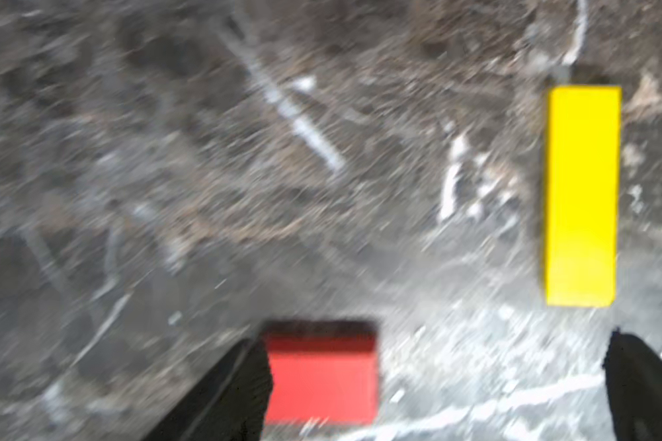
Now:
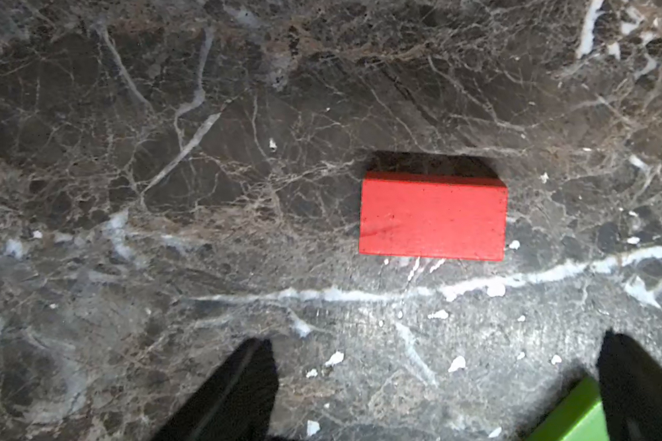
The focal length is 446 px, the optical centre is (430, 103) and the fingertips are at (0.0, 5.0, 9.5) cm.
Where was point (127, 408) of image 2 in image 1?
out of view
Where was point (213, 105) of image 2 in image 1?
[122, 288]
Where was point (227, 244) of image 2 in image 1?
[142, 408]
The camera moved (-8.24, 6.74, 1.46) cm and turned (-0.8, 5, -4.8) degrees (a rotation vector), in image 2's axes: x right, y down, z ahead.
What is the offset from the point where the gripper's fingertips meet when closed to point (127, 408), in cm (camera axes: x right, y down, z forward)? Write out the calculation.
Same point in image 1: out of view, so can't triangulate
Estimated depth ≈ 19.1 cm
Right of the camera ≈ -13.0 cm
Down from the camera ≈ 12.3 cm
From the fingertips = (right, down, depth) - fingertips = (-13.0, 12.3, 19.1) - (0.0, 5.0, 9.5) = (-13.0, 7.3, 9.6) cm
Between the fingers? no
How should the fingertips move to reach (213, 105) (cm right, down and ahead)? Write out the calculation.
Same point in image 1: (122, 288)
Lens distortion: small
Corrected for the turn = (122, 288) rotated by (0.8, -5, 4.8) degrees = (47, 264)
Shift in x = 47 - 213 = -166 px
Pixels from centre = 47 - 430 = -383 px
Depth = (focal length × move right - pixels from centre × move ahead) / shift = (446 × (-8.24) - (-383) × 1.46) / (-166) = (-3675.04 - (-559.18)) / (-166) = -3115.86 / (-166) = 18.8 cm
Right of the camera = (x - centre x) × depth / focal length = (213 - 430) × 18.8 / 446 = -9.1 cm
Down from the camera = (y - centre y) × depth / focal length = (105 - 103) × 18.8 / 446 = 0.1 cm
From the fingertips = (right, down, depth) - fingertips = (-9.1, 0.1, 18.8) - (0.0, 5.0, 9.5) = (-9.1, -4.9, 9.3) cm
Between the fingers? no
